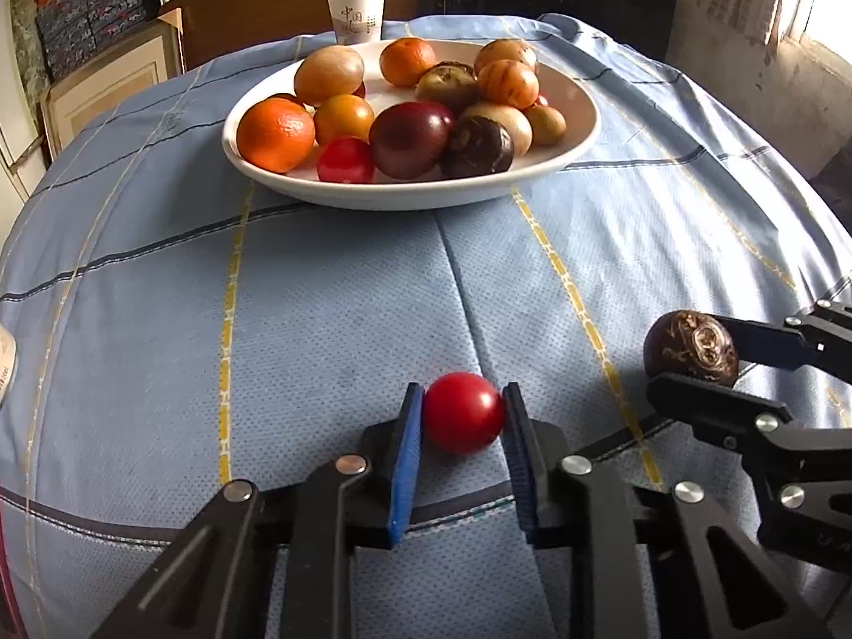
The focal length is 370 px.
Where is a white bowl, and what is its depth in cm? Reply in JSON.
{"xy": [428, 192], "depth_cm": 15.3}
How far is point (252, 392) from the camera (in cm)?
13.0
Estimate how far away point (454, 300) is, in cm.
16.1
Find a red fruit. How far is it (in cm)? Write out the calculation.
Pixel: (462, 406)
Opposite edges: (463, 372), (463, 453)
Size in pixels = 453 − 372 = 81 px
Actual size ≈ 2.6 cm
Distance = focal length × actual size / size in pixels = 370 × 2.6 / 81 = 11.9 cm
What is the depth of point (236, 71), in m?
0.352
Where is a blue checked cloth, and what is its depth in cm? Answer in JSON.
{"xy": [206, 329], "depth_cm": 14.4}
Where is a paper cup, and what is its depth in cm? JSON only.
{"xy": [354, 8], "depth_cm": 31.4}
